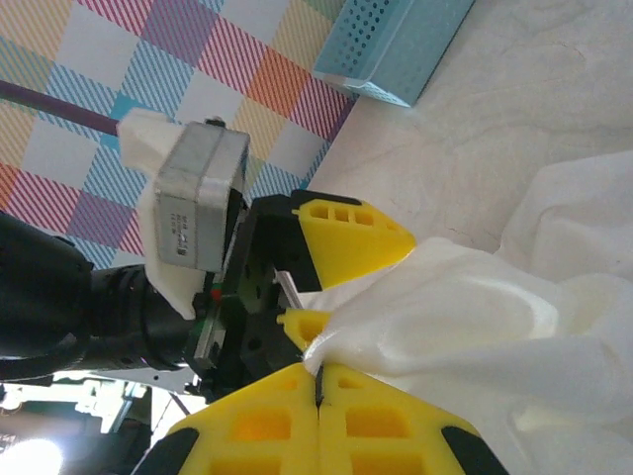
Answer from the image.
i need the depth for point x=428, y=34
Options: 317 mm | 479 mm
479 mm
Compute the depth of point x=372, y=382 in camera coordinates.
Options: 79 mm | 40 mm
79 mm
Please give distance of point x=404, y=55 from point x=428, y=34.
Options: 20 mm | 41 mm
41 mm
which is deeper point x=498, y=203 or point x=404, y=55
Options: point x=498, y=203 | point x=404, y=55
point x=404, y=55
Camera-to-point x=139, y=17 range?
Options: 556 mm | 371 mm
556 mm
